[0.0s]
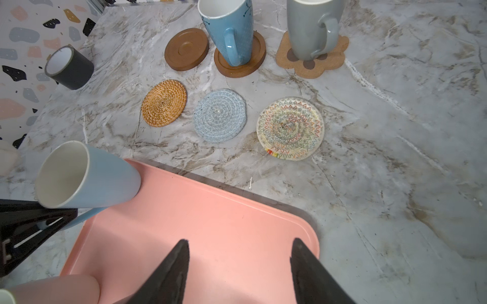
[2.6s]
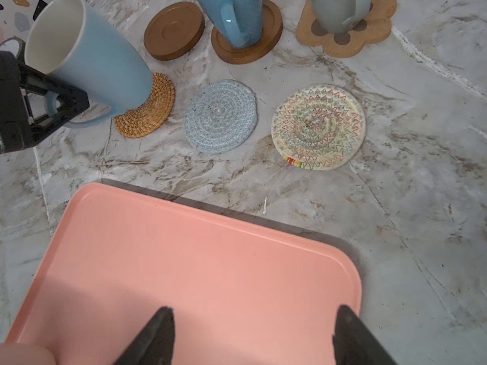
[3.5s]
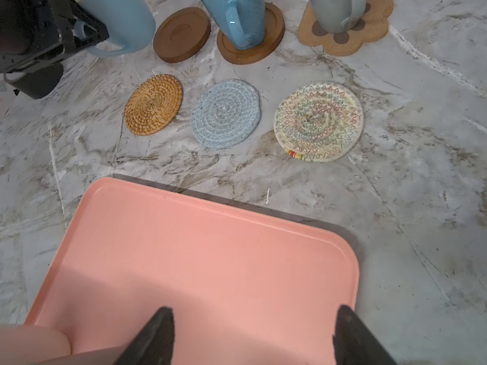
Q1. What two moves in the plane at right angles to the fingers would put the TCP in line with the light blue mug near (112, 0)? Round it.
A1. Left by 16 centimetres, up by 11 centimetres.

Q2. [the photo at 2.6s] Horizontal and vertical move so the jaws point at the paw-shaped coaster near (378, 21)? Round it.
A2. Right by 16 centimetres, up by 9 centimetres.

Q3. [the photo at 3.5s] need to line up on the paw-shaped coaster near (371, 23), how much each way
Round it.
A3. Right by 16 centimetres, up by 9 centimetres.

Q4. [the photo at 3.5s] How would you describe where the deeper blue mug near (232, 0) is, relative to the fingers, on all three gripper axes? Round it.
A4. Left by 2 centimetres, up by 11 centimetres, forward by 31 centimetres.

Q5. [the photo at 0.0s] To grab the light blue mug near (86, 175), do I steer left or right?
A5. Left.

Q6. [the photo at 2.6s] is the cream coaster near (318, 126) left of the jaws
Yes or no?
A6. No.

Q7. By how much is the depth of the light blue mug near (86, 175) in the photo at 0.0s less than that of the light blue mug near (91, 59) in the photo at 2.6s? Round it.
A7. 5 centimetres.

